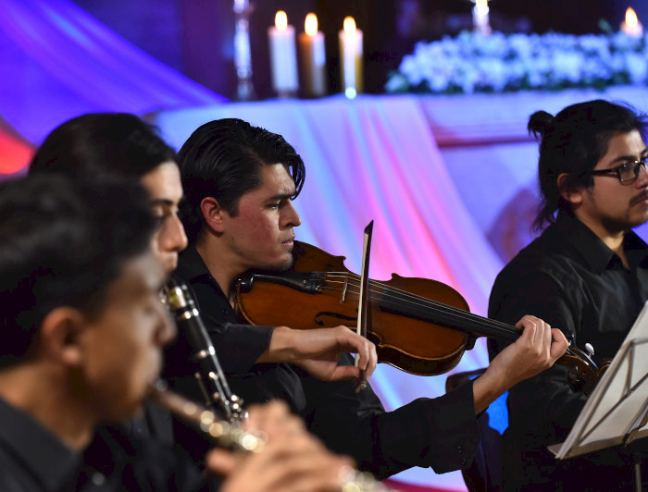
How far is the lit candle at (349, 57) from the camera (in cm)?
754.3
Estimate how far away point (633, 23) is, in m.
8.312
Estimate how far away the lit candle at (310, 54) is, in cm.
740.6
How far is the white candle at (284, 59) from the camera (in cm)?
707.4
